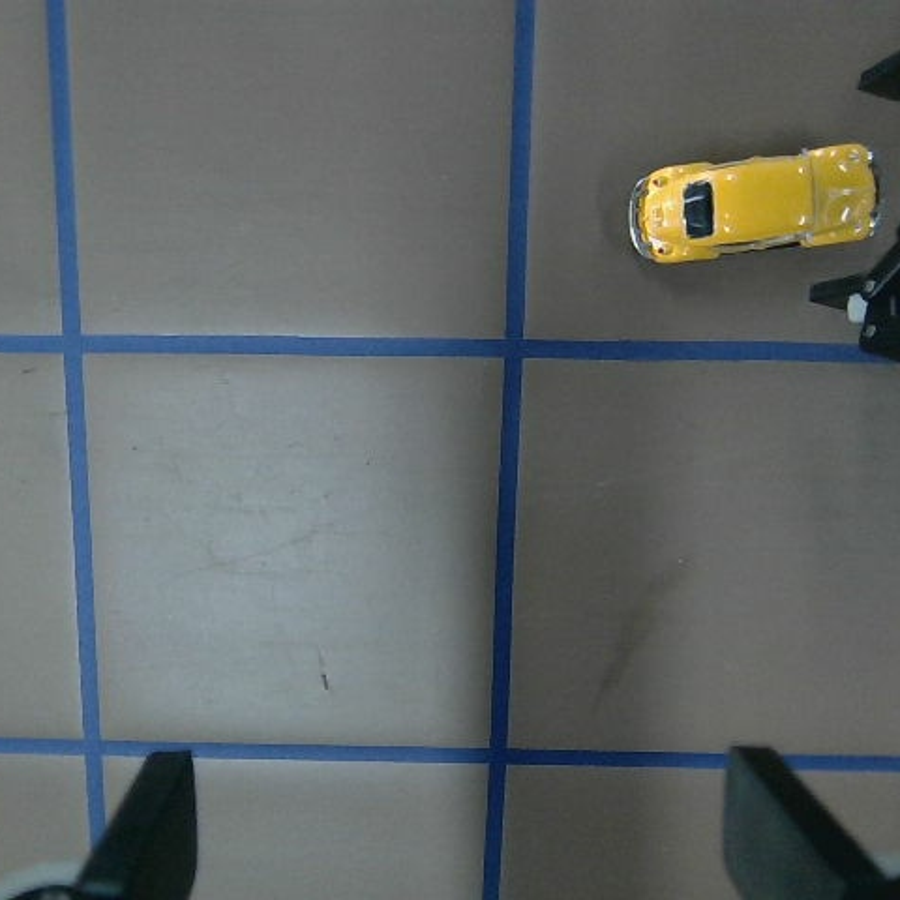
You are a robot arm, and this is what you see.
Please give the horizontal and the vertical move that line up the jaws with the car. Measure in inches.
right 5.0 in, then up 5.7 in
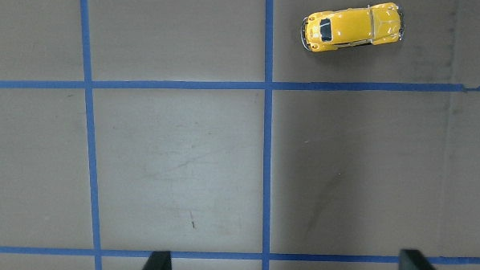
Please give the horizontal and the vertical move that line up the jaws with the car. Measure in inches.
right 4.6 in, then up 5.6 in
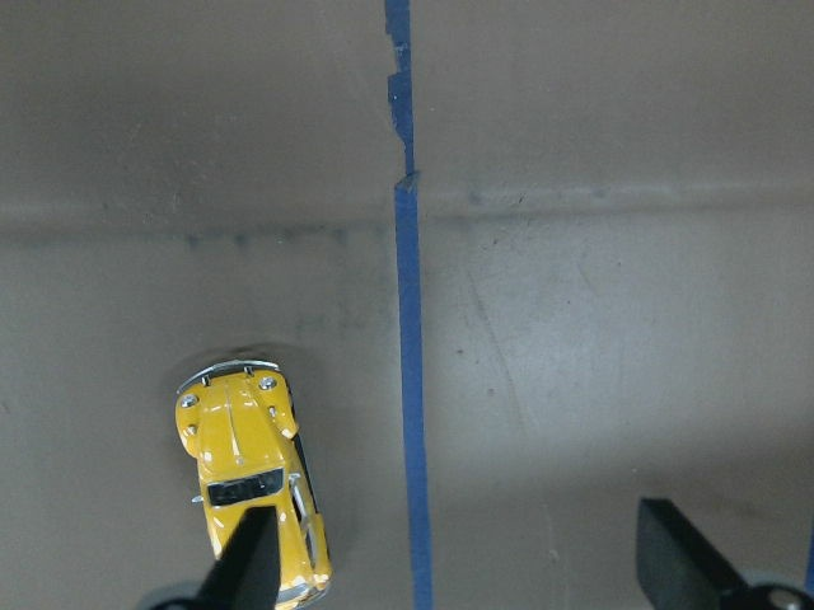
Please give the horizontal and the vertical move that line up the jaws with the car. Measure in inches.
left 3.3 in, then up 0.1 in
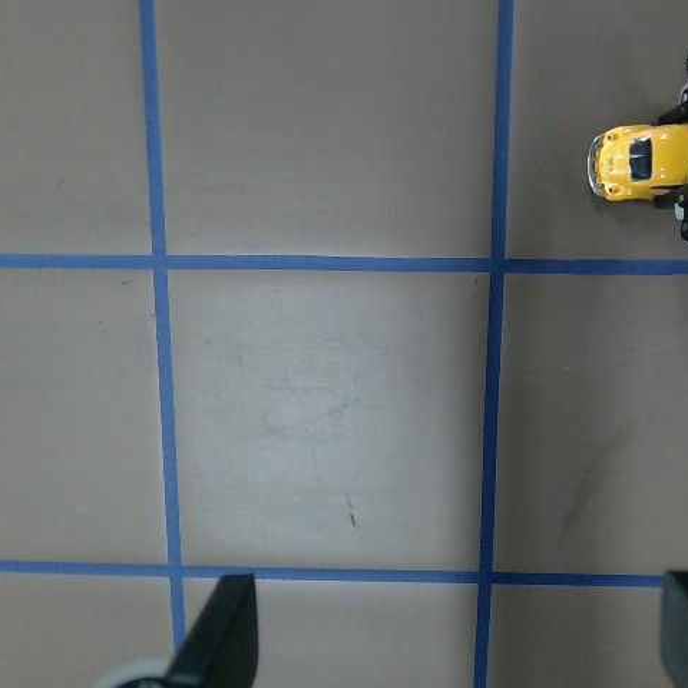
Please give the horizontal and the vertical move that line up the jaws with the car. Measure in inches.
right 4.8 in, then up 5.6 in
